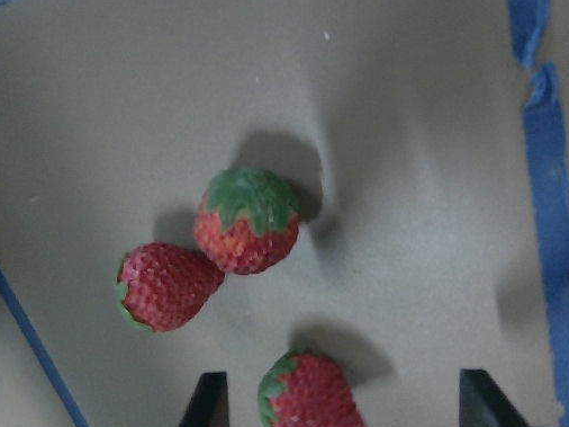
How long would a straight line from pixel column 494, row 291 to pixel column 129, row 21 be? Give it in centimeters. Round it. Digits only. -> 14
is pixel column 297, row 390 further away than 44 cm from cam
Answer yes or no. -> no
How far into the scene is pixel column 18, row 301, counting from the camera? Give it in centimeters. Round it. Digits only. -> 25
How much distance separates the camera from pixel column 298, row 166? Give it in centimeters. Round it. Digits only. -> 16
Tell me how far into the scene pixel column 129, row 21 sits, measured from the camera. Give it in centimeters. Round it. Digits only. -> 16
